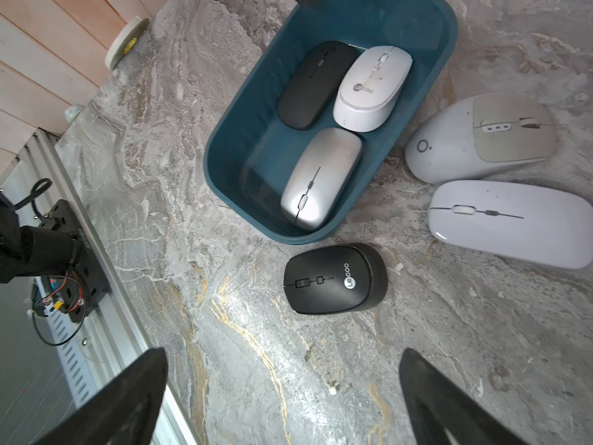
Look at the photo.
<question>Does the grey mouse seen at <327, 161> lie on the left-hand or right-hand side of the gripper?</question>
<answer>right</answer>
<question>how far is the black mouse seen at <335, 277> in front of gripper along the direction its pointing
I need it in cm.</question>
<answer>11.9 cm</answer>
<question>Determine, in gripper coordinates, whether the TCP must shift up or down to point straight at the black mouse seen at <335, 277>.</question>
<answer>down</answer>
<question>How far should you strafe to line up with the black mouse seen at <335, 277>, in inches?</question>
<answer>right by 1.8 in</answer>
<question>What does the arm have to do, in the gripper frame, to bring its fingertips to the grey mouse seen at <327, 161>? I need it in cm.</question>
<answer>right by 4.4 cm; up by 2.2 cm; forward by 19.6 cm</answer>
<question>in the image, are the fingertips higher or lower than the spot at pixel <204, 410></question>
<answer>higher</answer>
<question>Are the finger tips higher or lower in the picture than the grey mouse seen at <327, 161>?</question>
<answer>lower</answer>
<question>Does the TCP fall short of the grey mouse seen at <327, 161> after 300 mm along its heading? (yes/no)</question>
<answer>no</answer>
